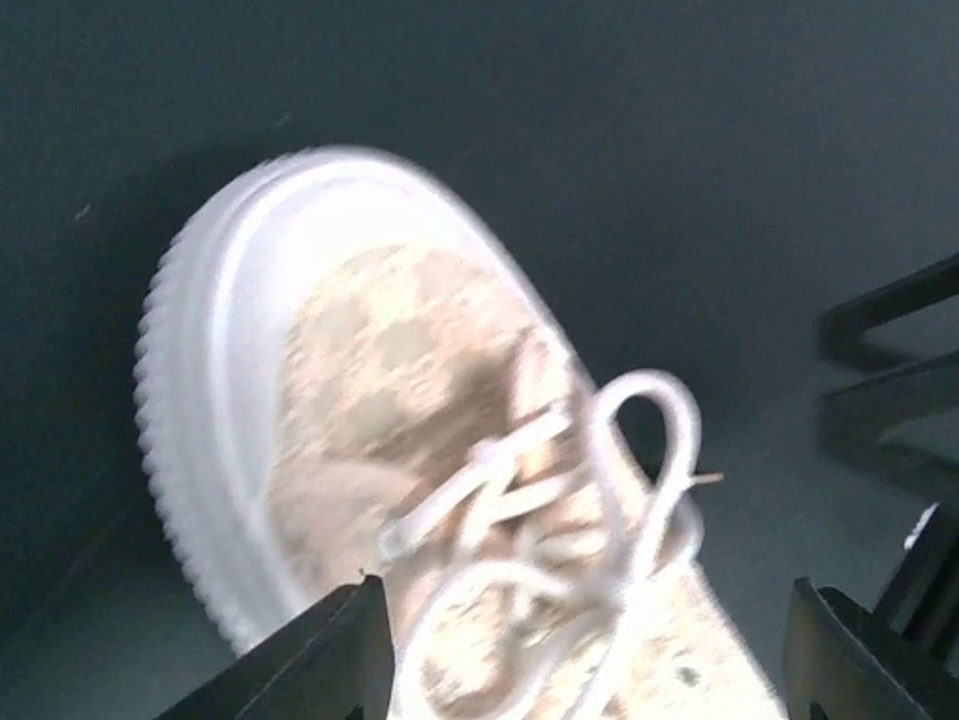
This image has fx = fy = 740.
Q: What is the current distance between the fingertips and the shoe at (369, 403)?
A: The distance from the fingertips to the shoe at (369, 403) is 9.1 centimetres.
